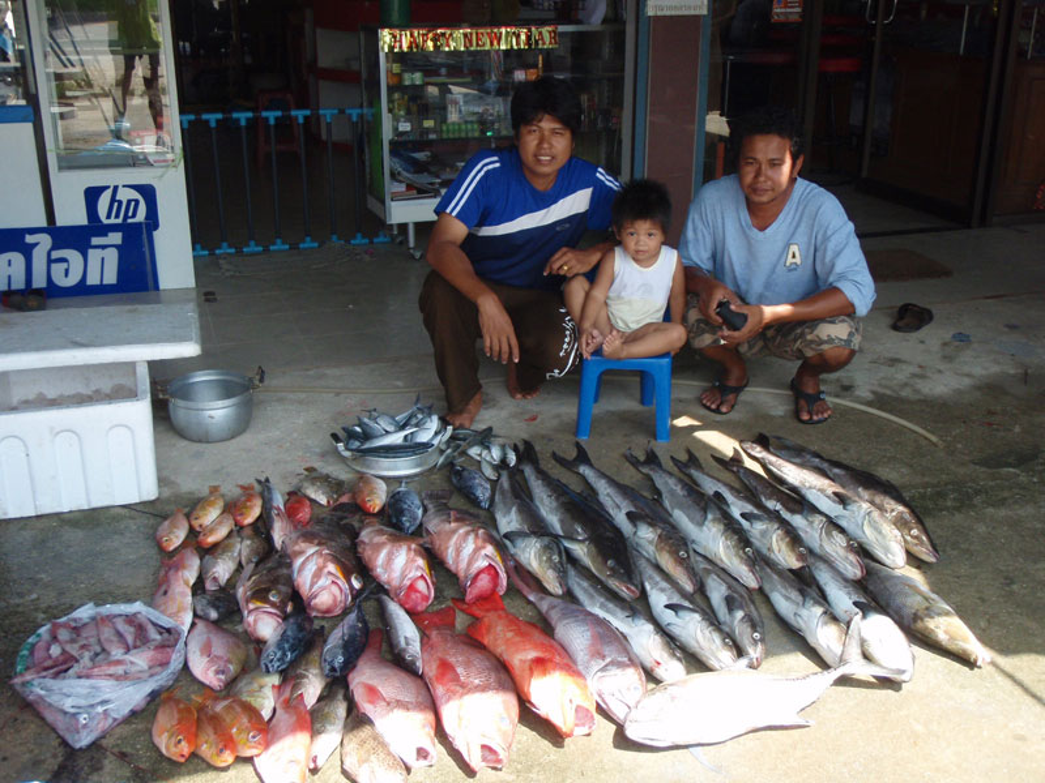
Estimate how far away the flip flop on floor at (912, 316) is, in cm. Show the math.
Opposite edges: (893, 319), (933, 318)
Physical size ~ 22.4 cm
Size in the image = sqrt((933 - 893)**2 + (319 - 318)**2) = 40 px
Focal length ~ 1020 px
Distance from the camera = focal length * physical size / size in the image = 1020 * 22.4 / 40 = 571.2 cm
